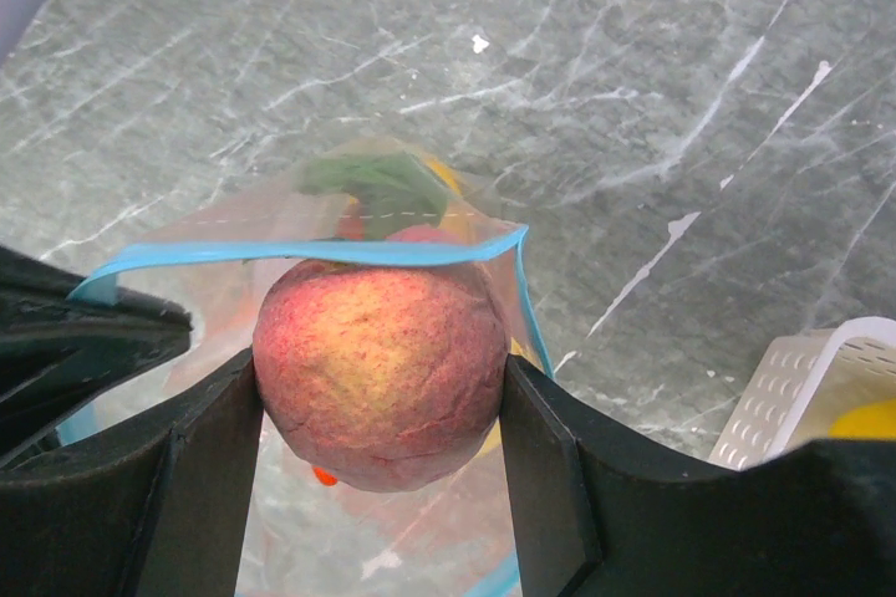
Tell me the sideways distance I'd have to cover to line up with the white basket at (x=800, y=370). Answer in inches.

Right by 7.8 in.

What's the approach-axis offset to the white basket at (x=800, y=370) from the fingertips in inches?

2.4 in.

